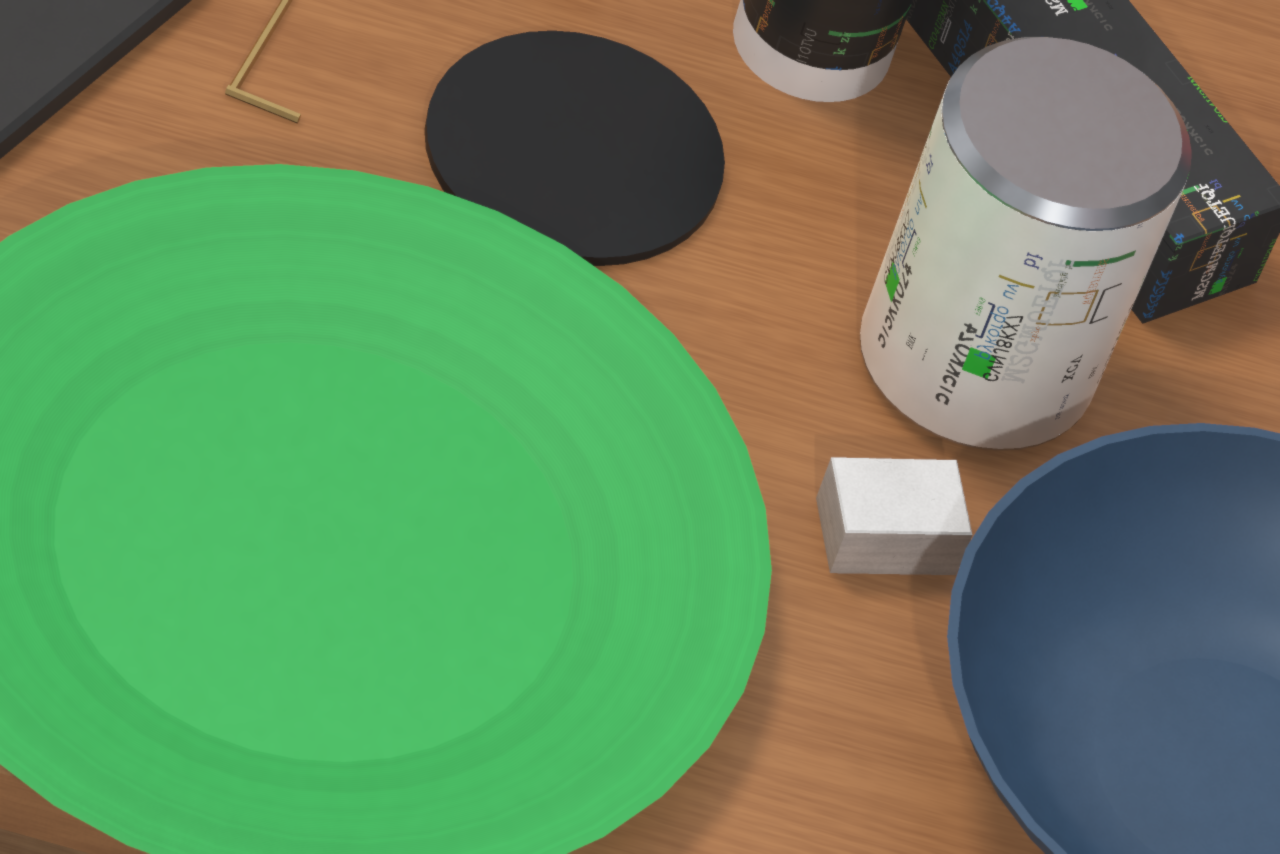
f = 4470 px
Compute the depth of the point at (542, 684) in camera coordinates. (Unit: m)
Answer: approximately 1.25 m
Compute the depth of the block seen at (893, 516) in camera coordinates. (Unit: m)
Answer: approximately 1.29 m
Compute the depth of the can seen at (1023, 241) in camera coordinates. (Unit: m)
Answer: approximately 1.27 m
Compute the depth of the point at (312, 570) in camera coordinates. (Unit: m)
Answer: approximately 1.26 m
